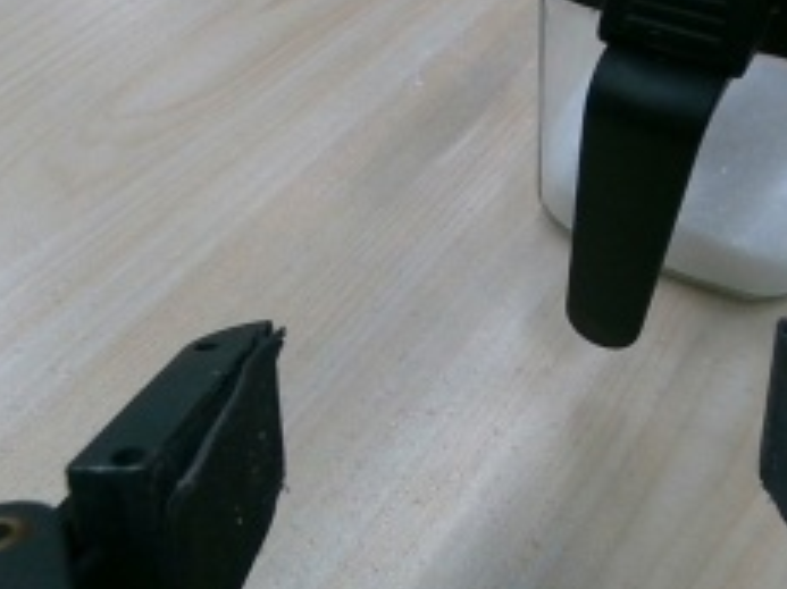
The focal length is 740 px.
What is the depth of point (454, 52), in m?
0.24
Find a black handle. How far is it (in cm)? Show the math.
Pixel: (655, 97)
Edge pixels: (581, 182), (675, 215)
Size in the image = √((675 - 581)² + (215 - 182)²) = 100 px
True size ≈ 1.6 cm
Distance = focal length · true size / size in the image = 740 · 1.6 / 100 = 11.8 cm
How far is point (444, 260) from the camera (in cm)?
18.8
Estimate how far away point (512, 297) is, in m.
0.18
